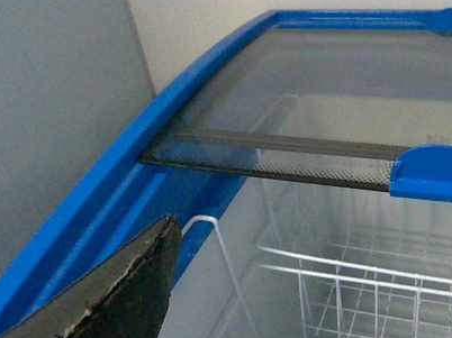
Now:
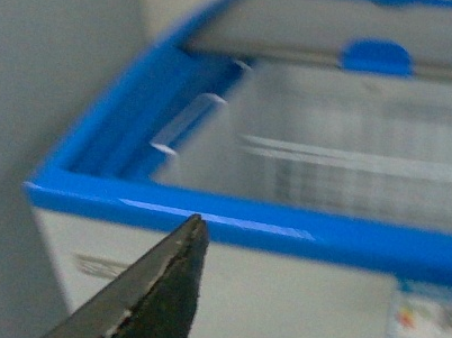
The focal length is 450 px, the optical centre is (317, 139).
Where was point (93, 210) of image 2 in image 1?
out of view
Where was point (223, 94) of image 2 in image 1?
[217, 205]
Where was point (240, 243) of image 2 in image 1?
out of view
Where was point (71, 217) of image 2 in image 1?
out of view
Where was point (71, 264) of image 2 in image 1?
out of view
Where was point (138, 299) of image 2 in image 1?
on the gripper
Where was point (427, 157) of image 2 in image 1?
out of view
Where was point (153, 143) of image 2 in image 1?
out of view
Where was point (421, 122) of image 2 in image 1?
out of view
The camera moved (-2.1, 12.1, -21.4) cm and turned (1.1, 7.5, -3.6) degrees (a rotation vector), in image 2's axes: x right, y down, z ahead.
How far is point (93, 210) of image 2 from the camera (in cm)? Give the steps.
Match in image 1: out of view, so can't triangulate
Estimated depth ≈ 35.9 cm
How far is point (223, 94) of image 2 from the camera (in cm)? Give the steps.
Match in image 1: (217, 205)
Lens distortion: small
Without the rotation = (217, 205) rotated by (-1.1, -7.5, 3.6) degrees = (148, 208)
Parallax in y = 208 - 94 = 114 px
Pixels from centre = 208 - 139 = 69 px
Depth = (focal length * move down - pixels from centre * move ahead) / parallax = (450 * 12.1 - 69 * (-21.4)) / 114 = (5445 - (-1476.6)) / 114 = 6921.6 / 114 = 60.7 cm
